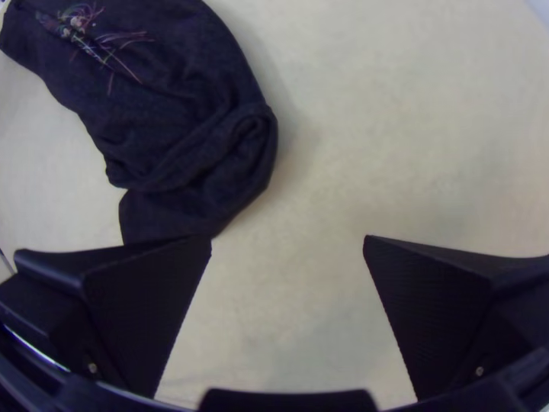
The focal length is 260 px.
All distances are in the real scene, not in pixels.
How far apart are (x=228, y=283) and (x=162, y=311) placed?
148mm

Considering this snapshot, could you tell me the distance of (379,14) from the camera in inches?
7.02

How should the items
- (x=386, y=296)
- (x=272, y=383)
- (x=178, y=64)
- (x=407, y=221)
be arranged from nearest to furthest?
(x=386, y=296), (x=178, y=64), (x=407, y=221), (x=272, y=383)

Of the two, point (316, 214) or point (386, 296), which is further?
point (316, 214)

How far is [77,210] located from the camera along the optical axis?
222mm

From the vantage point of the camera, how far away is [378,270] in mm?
97

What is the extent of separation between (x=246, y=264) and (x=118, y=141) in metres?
0.147

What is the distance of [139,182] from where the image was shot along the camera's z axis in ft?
0.624

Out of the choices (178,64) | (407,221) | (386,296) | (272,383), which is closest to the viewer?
(386,296)

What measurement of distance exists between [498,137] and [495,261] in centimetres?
22.9

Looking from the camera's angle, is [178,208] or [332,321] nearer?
[178,208]

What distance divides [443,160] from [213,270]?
0.222m

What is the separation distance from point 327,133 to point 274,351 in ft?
0.669

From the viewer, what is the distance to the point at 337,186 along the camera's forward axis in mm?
202

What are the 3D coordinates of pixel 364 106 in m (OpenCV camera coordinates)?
(0.072, -0.079, 0.192)

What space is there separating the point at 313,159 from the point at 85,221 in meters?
0.238

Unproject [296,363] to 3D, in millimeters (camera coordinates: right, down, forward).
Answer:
(19, 157, 225)

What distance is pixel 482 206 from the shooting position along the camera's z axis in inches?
7.68

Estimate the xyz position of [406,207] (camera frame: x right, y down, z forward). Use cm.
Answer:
(11.0, 0.3, 20.0)

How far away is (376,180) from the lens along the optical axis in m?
0.199

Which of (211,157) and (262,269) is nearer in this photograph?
(211,157)

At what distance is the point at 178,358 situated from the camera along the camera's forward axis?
0.768ft

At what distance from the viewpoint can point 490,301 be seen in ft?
0.129
